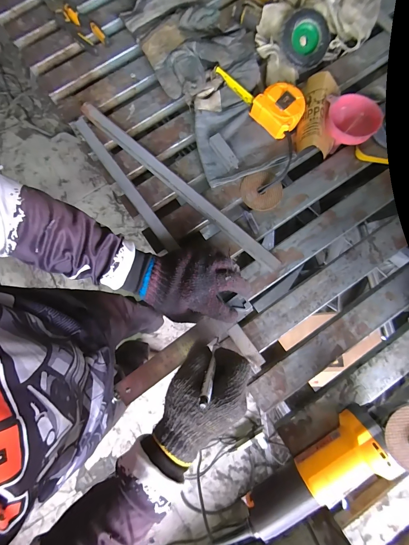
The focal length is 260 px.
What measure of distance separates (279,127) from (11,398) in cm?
52.1

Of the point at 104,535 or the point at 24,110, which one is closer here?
the point at 104,535

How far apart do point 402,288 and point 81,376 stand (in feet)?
1.69

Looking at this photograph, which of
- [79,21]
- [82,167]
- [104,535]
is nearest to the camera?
[104,535]

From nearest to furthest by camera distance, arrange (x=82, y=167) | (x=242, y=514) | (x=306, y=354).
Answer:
(x=306, y=354) → (x=242, y=514) → (x=82, y=167)

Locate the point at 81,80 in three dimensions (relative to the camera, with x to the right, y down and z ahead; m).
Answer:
(-0.240, -0.376, 0.514)

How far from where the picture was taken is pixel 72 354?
36.6cm

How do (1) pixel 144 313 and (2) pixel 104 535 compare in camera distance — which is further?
(1) pixel 144 313

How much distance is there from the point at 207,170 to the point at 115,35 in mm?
354

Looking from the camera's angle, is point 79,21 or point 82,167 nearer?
point 79,21

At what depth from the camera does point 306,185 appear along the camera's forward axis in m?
0.46

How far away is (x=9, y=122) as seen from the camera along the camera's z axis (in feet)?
4.68

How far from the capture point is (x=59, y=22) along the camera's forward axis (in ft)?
1.69

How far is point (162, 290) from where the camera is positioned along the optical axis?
37.0cm

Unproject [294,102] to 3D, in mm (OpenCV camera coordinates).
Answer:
(152, -289, 446)

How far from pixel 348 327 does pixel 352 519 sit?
0.27 metres

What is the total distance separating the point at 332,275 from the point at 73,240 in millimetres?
390

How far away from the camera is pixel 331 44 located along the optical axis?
0.48m

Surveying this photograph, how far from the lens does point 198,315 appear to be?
399 millimetres

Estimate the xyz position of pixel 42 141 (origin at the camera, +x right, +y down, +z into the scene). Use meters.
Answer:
(-0.871, -0.708, 1.417)

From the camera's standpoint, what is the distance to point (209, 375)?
0.31 meters

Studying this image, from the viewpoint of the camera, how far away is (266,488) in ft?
1.20

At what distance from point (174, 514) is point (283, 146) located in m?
1.42
